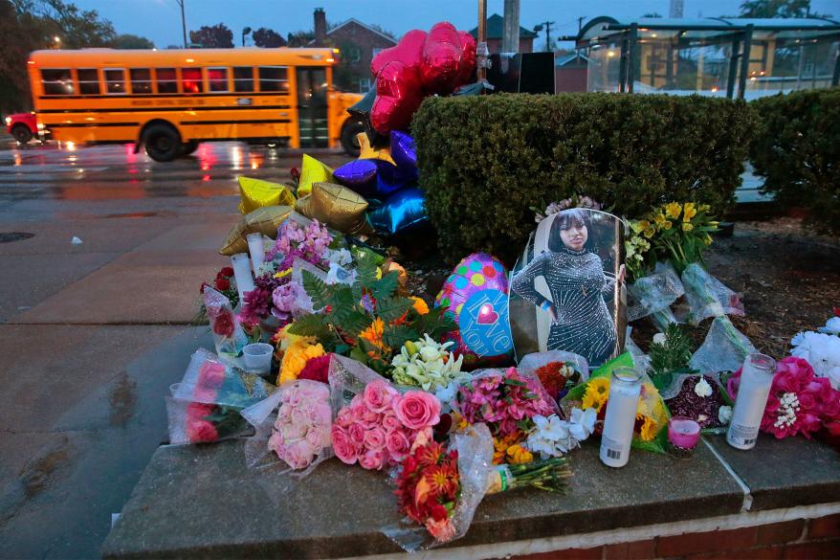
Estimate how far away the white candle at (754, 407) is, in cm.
195.8
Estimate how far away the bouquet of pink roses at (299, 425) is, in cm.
194.7
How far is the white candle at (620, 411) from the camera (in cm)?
184.8
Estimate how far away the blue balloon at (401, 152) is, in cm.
442.2
